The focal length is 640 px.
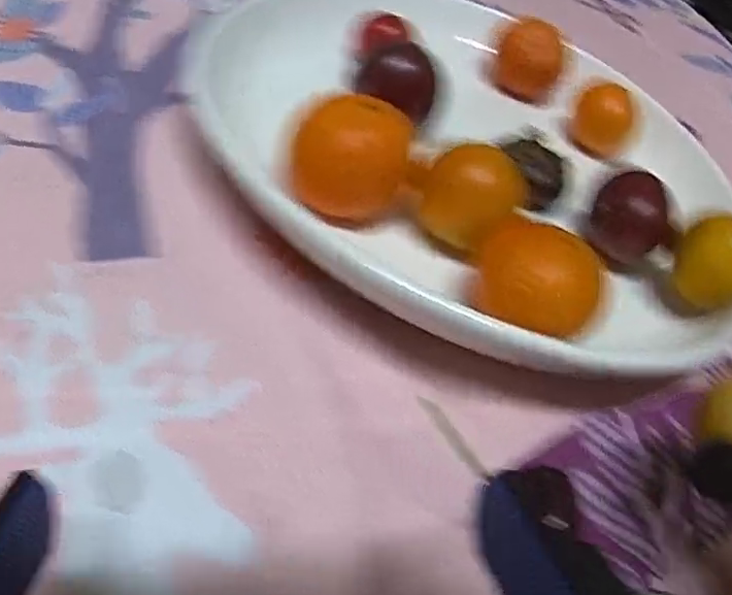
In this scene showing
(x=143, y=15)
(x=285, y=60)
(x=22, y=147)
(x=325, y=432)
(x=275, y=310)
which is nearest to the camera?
(x=325, y=432)

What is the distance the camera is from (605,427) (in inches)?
7.71

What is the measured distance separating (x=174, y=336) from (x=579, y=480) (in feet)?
0.424

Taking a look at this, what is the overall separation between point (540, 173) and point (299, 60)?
12.1cm

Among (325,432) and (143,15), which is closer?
(325,432)

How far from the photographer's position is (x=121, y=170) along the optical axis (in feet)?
0.704

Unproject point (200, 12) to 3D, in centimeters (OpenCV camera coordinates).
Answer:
(-8.5, -15.5, 31.1)

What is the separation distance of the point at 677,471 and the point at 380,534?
11.0 cm

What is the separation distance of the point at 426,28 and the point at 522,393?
22.1 cm

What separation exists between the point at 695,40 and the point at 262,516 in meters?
0.565

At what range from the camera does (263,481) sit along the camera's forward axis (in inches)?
6.14

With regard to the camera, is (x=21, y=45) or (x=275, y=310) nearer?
(x=275, y=310)

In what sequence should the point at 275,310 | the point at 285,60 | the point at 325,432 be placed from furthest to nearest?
the point at 285,60 > the point at 275,310 > the point at 325,432

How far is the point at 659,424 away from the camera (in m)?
0.203

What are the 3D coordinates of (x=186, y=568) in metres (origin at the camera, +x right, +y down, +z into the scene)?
(-0.041, 0.064, 0.136)

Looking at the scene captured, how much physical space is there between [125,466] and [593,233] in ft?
0.616

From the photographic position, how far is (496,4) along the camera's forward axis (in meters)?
0.427

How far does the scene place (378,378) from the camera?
18.5 cm

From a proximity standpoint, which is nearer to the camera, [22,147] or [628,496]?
[628,496]

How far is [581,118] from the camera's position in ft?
0.965

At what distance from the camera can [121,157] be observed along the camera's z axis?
220 millimetres

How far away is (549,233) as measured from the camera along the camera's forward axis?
0.184 meters

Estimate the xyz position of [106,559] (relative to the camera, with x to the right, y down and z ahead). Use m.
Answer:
(-0.059, 0.062, 0.131)
